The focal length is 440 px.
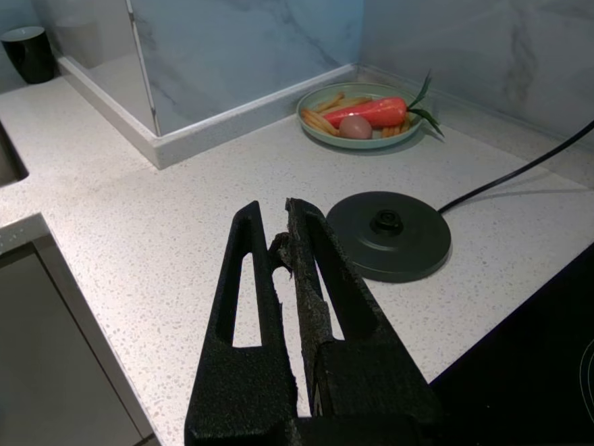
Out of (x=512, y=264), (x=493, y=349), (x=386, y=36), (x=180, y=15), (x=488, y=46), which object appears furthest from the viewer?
(x=386, y=36)

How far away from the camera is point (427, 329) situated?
1.411 ft

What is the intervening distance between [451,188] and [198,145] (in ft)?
1.193

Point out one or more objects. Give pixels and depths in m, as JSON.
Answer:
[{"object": "black hob", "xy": [591, 347], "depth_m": 0.414}]

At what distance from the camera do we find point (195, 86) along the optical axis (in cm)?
62.3

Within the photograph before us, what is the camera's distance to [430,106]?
0.719m

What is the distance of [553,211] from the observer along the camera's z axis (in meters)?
0.556

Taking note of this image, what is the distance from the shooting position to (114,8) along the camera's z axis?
0.542 metres

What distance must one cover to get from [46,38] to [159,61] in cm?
47.4

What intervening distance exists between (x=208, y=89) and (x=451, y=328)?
458 mm

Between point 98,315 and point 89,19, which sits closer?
point 98,315

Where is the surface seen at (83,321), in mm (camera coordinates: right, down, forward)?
(-376, 174, 728)

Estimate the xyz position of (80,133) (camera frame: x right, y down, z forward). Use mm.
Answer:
(-377, -155, 724)

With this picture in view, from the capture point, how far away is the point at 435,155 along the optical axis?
65.2 centimetres

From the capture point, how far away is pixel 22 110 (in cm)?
79.2

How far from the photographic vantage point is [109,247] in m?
0.511

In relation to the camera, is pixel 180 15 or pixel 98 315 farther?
pixel 180 15

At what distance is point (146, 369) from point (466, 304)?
317 mm
